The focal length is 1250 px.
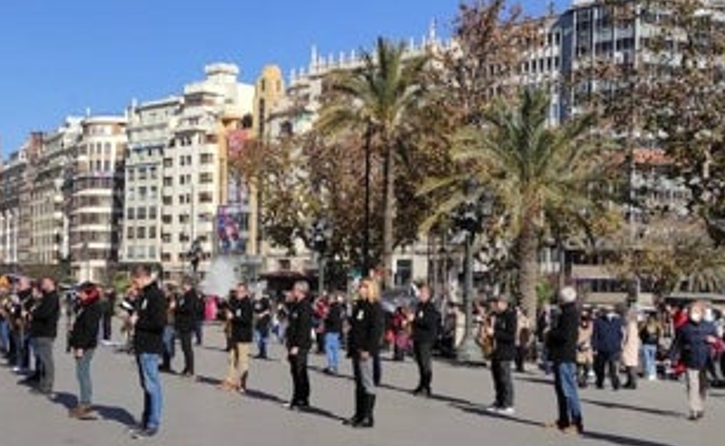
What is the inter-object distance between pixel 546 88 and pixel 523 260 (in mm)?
5774

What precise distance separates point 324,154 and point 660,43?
35.5m

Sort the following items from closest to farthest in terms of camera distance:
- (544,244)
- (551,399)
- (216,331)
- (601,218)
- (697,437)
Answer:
(697,437)
(551,399)
(601,218)
(544,244)
(216,331)

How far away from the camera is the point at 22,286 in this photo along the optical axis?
2567 centimetres

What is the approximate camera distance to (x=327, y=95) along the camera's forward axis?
50012mm

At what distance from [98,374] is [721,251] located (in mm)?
47689

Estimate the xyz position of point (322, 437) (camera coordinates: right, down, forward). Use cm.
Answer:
(-45, 236, 1384)

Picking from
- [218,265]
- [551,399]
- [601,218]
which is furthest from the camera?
[218,265]

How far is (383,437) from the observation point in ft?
46.1

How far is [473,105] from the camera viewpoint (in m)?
40.7

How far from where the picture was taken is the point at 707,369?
18.3 m

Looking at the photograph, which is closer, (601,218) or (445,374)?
(445,374)

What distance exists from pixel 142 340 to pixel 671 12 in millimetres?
17576

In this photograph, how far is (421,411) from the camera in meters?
17.6

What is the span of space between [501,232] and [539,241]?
16.7ft

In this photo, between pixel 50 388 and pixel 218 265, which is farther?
pixel 218 265

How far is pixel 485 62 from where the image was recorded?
40.9m

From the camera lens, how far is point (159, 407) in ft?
43.9

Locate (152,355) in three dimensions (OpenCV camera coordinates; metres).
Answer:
(-2.30, 1.45, 13.58)

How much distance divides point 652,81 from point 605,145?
6.11 meters

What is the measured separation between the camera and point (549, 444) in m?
14.0

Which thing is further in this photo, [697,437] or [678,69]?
[678,69]

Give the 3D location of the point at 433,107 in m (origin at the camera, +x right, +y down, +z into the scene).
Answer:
(2.31, -3.81, 41.51)
